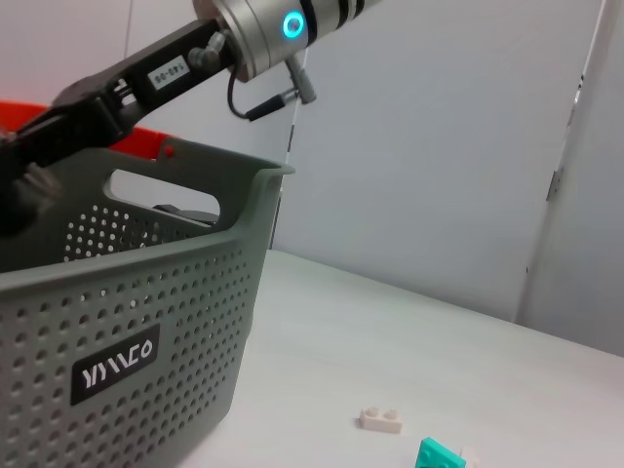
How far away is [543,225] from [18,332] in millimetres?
771

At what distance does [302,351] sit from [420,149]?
1.378 ft

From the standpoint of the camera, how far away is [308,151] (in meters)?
0.95

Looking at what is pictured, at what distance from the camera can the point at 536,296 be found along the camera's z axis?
34.31 inches

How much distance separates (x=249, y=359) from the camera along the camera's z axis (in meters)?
0.56

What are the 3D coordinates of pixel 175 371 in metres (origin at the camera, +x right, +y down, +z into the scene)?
(-0.074, 0.076, 0.336)

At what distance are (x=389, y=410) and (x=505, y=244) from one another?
0.46 m

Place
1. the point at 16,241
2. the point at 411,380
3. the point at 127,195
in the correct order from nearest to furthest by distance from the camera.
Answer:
the point at 16,241 → the point at 411,380 → the point at 127,195

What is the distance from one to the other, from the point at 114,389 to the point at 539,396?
0.48m

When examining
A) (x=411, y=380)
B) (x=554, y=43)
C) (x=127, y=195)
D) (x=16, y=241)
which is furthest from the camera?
(x=554, y=43)

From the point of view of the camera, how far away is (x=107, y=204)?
502 mm

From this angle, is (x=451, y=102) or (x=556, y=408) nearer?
(x=556, y=408)

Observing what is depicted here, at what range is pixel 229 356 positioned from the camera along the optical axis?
0.40 meters

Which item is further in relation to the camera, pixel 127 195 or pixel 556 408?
pixel 127 195

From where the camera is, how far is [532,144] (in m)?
0.84

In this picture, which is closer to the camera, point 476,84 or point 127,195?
point 127,195

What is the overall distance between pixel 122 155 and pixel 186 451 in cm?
24.7

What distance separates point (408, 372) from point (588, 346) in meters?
0.39

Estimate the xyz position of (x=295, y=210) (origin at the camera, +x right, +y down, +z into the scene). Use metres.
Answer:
(-0.018, -0.046, 0.979)

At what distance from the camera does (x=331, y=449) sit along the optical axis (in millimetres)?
440

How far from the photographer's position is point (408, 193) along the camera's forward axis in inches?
35.82

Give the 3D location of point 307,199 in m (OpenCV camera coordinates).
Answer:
(0.002, -0.063, 0.969)

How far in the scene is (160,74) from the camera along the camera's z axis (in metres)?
0.40
